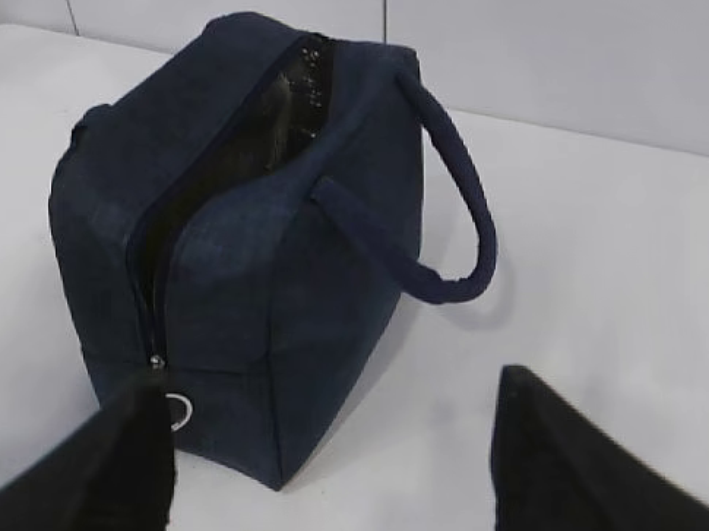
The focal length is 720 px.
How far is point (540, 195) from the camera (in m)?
0.592
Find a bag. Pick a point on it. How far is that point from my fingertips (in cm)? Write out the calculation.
Where the fingertips would meet: pixel (329, 416), depth ≈ 12.1 cm
Bag: pixel (237, 204), depth ≈ 31.1 cm
Forward = object depth - fingertip depth = 31.1 - 12.1 = 19.0 cm
Right of the fingertips ≈ -4.2 cm
Down from the fingertips ≈ -5.2 cm
Distance = √(forward² + right² + down²) = √(19.0² + (-4.2)² + (-5.2)²) = 20.1 cm
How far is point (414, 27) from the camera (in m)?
0.664
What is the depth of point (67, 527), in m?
0.078
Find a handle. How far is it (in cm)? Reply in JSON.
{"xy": [344, 208], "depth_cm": 31.3}
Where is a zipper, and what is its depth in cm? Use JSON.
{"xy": [155, 281], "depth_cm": 32.2}
